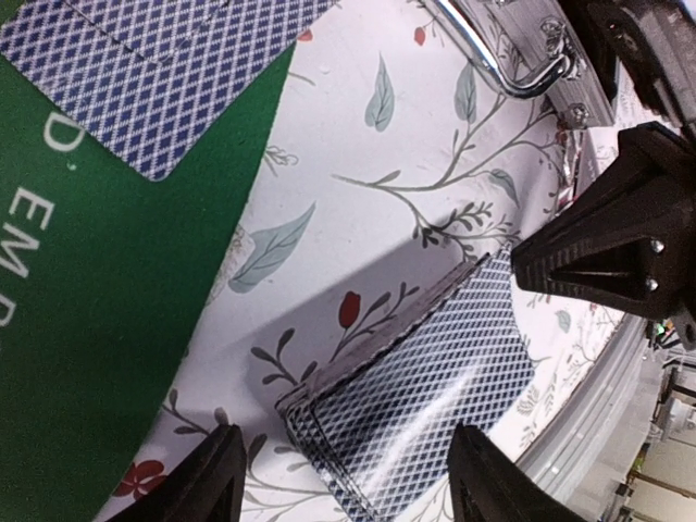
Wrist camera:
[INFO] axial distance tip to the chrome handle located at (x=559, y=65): 9.0 centimeters
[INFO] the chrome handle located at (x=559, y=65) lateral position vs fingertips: right 9.3 centimeters
